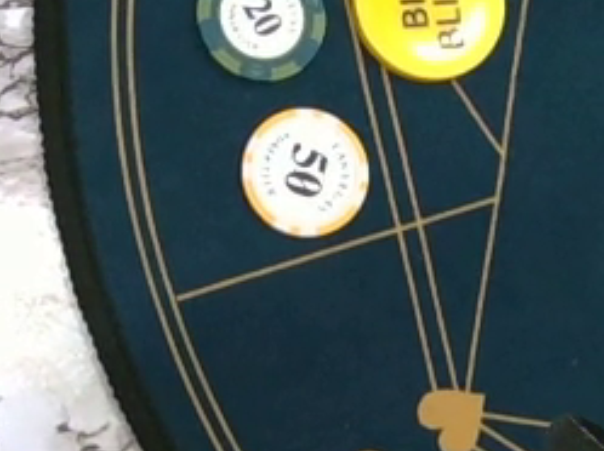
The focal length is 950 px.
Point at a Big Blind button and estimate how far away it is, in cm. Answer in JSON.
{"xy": [430, 1], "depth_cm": 30.3}
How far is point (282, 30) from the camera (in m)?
0.295
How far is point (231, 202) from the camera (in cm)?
29.4
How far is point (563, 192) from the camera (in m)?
0.317
